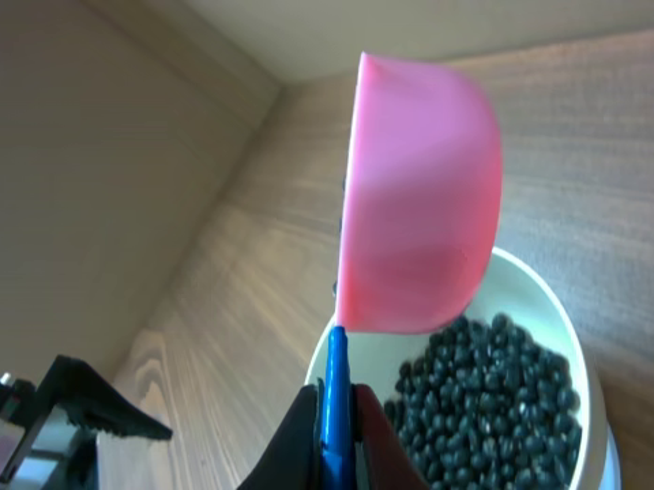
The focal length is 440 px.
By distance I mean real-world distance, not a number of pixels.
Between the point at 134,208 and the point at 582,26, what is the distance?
77.0 centimetres

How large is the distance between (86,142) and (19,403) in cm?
66.5

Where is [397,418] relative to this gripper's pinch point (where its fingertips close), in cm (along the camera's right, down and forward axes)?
(4.3, 7.7, 18.7)

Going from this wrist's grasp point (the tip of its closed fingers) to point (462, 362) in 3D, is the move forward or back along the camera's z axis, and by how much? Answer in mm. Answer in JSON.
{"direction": "forward", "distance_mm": 165}

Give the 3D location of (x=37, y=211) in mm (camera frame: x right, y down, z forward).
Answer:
(-511, -59, 787)

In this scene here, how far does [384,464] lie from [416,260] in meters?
0.053

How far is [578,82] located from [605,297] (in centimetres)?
18.8

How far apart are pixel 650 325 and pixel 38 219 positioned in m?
0.888

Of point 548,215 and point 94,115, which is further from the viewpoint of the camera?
point 94,115

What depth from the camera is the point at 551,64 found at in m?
0.380

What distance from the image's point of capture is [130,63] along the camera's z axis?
2.600 ft

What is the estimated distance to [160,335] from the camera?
819 mm

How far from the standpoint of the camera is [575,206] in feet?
1.000

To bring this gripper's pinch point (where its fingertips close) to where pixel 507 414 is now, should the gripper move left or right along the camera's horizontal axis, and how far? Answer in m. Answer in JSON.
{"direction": "right", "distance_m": 0.092}

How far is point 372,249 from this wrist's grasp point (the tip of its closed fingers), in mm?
36

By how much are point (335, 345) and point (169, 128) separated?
0.848 m

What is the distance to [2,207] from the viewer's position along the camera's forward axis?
763 mm

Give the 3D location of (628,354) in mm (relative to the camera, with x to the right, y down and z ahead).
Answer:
(169, 62, 242)

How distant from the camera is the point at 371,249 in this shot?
0.103m

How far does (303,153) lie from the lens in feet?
2.278

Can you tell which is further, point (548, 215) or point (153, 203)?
point (153, 203)

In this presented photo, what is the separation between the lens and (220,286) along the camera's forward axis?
2.339ft

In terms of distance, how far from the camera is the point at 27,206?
0.779 meters

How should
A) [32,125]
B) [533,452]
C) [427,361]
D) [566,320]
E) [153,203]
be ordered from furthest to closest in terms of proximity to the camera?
[153,203], [32,125], [427,361], [533,452], [566,320]

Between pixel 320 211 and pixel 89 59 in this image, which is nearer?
pixel 320 211

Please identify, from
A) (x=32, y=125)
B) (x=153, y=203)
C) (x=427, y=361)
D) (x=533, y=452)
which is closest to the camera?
(x=533, y=452)

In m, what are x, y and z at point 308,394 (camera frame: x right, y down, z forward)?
(-0.003, 0.029, 0.086)
